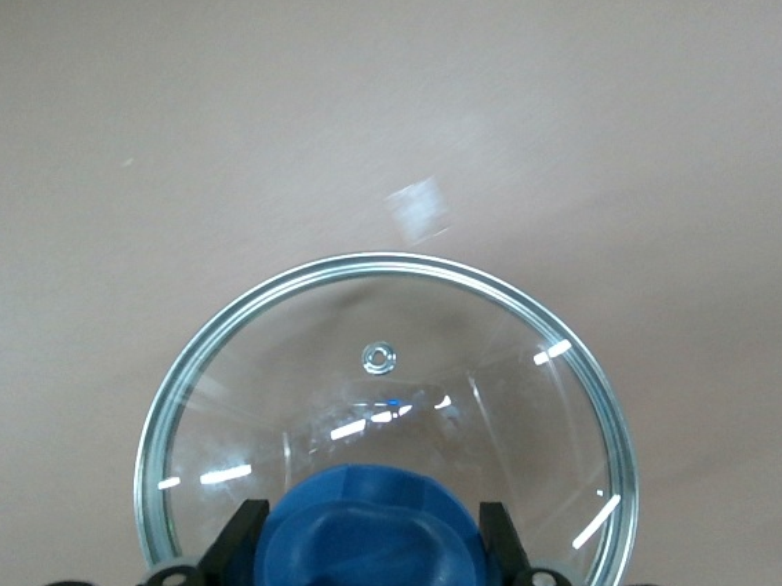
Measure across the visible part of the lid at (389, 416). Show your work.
Real span: about 16.1 cm
Edge pixels: (155, 398), (628, 436)
Apparent span = sqrt((628 - 155)^2 + (436 - 398)^2) = 475 px
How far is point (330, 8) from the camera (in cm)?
27.3
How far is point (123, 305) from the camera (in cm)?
29.5
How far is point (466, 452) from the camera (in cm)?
28.2
